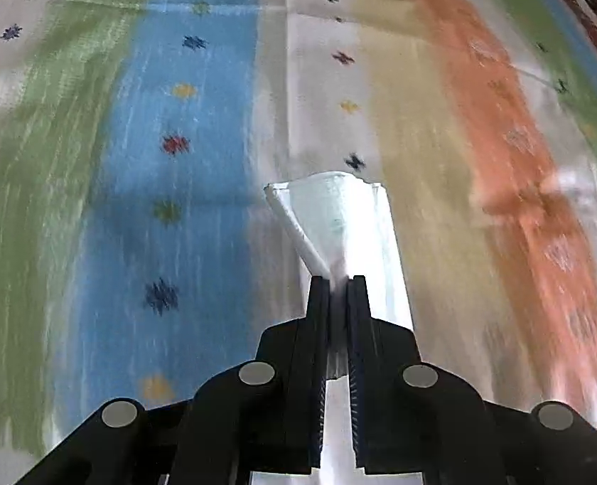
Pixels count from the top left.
- the striped bedspread at pixel [46, 87] depth from viewpoint: 31.1 centimeters
- the white tissue at pixel [341, 222] depth from viewpoint: 13.6 centimeters
- the spot at [288, 204] depth from viewpoint: 13.8 centimeters
- the spot at [465, 341] depth from viewpoint: 28.9 centimeters
- the spot at [12, 316] depth from viewpoint: 23.2 centimeters
- the spot at [1, 3] depth from viewpoint: 34.1 centimeters
- the spot at [255, 108] or the spot at [541, 353] farther away: The spot at [255, 108]
